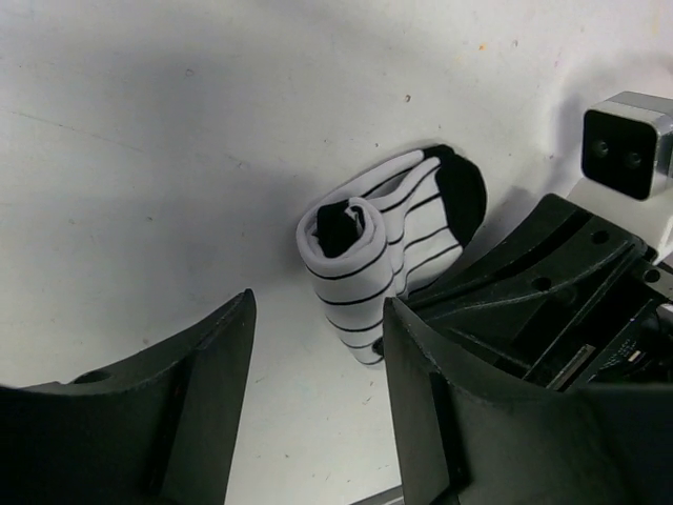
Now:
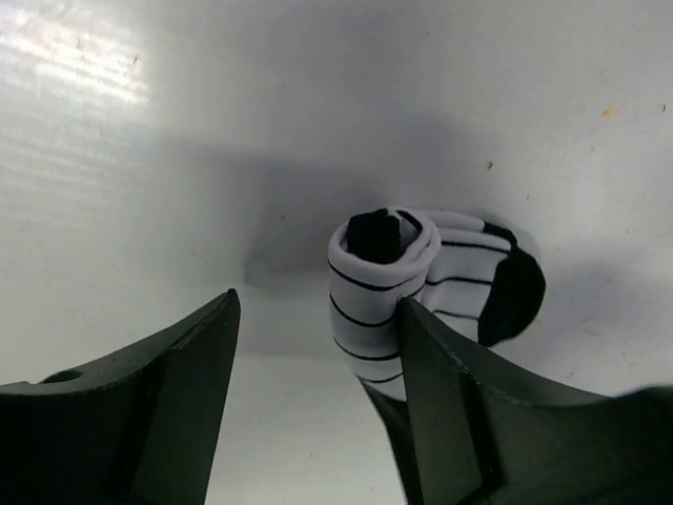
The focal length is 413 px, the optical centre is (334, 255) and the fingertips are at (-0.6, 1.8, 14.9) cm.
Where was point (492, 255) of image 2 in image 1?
[427, 178]
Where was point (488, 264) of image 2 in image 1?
[430, 183]
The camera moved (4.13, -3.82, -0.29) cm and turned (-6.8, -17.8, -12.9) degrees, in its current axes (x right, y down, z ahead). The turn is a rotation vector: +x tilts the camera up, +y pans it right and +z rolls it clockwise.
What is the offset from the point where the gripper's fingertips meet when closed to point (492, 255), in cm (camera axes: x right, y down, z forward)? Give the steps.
In image 1: (427, 178)
Lens distortion: small
Corrected for the turn = (427, 178) rotated by (6.8, 17.8, 12.9) degrees = (606, 154)
Shift in x = 606 - 492 = 114 px
Pixels from centre = 606 - 334 = 272 px
Depth = (focal length * move right - pixels from centre * move ahead) / shift = (413 * 4.13 - 272 * (-0.29)) / 114 = (1705.69 - (-78.88)) / 114 = 1784.57 / 114 = 15.7 cm
Right of the camera = (x - centre x) * depth / focal length = (492 - 334) * 15.7 / 413 = 6.0 cm
Down from the camera = (y - centre y) * depth / focal length = (255 - 255) * 15.7 / 413 = 0.0 cm
From the fingertips = (right, down, depth) - fingertips = (6.0, 0.0, 15.7) - (-0.6, 1.8, 14.9) = (6.6, -1.8, 0.8) cm
Between the fingers? no
